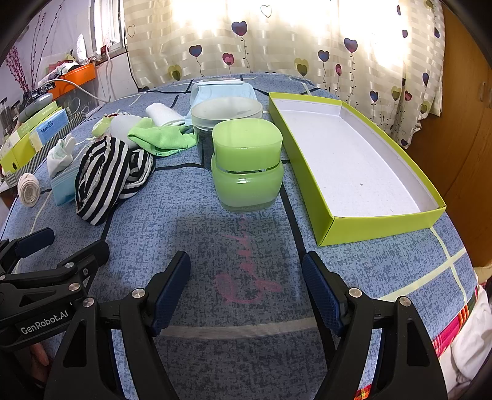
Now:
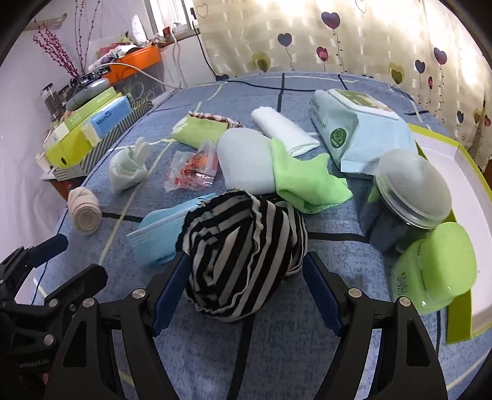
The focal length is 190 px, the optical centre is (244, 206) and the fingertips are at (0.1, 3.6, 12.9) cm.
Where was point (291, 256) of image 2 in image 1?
[128, 167]
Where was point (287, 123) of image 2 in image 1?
[166, 110]
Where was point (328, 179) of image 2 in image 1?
[177, 134]
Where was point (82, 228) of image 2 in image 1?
[26, 201]
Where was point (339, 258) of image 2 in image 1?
[174, 177]
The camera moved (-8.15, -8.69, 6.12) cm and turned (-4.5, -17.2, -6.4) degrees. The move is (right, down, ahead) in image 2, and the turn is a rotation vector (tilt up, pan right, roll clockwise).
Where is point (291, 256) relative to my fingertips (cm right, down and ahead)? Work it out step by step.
Same point in image 1: (128, 167)
Lens distortion: too large to triangulate
Estimated depth: about 11.0 cm
Right of the camera = (x - centre x) * depth / focal length = (291 - 244) * 11.0 / 190 = 2.7 cm
Down from the camera = (y - centre y) * depth / focal length = (256 - 206) * 11.0 / 190 = 2.9 cm
Offset = (right, down, depth) - fingertips = (2.7, 2.9, 11.0) - (0.1, 3.6, 12.9) = (2.6, -0.7, -1.9) cm
If I closed now, would that point be between the fingertips? maybe
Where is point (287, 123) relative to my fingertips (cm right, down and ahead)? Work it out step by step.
Same point in image 1: (166, 110)
Lens distortion: too large to triangulate
Estimated depth: about 22.2 cm
Right of the camera: about 5.5 cm
Down from the camera: about -10.6 cm
Offset = (right, down, depth) - fingertips = (5.5, -10.6, 22.2) - (0.1, 3.6, 12.9) = (5.4, -14.2, 9.3) cm
If I closed now, would that point be between the fingertips? no
